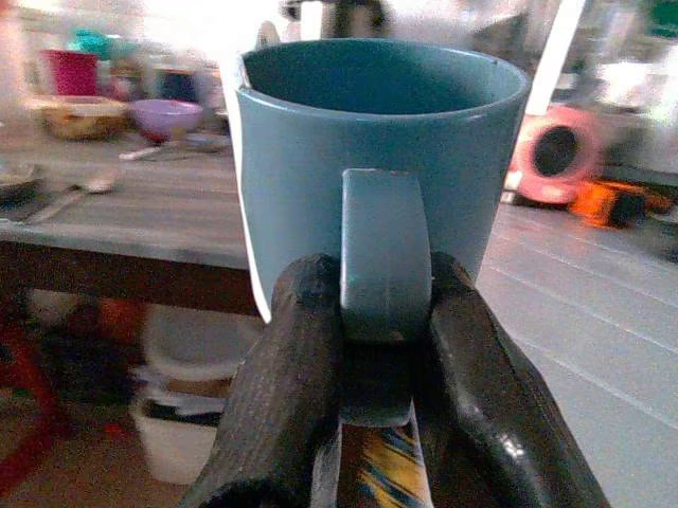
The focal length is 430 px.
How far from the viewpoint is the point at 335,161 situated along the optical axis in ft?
0.281

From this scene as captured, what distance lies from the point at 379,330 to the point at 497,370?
0.019 metres

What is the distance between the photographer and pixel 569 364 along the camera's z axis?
0.310m

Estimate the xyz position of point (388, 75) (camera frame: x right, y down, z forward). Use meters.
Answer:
(0.017, -0.060, 0.149)

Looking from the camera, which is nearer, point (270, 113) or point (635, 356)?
point (270, 113)

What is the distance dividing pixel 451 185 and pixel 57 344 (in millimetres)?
1142

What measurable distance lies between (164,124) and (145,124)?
0.039 meters

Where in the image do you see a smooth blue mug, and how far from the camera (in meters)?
[375, 159], 0.084 meters

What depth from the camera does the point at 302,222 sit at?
97mm

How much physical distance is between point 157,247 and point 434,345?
0.405m

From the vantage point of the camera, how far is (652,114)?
0.646m

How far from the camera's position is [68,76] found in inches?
34.10

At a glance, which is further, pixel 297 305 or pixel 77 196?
pixel 77 196

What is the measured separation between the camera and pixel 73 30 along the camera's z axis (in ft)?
3.049

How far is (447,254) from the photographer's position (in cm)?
10.3

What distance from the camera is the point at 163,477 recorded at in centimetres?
91.3

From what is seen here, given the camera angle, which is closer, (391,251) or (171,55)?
(391,251)

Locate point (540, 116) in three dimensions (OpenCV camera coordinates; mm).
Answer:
(292, -189, 617)
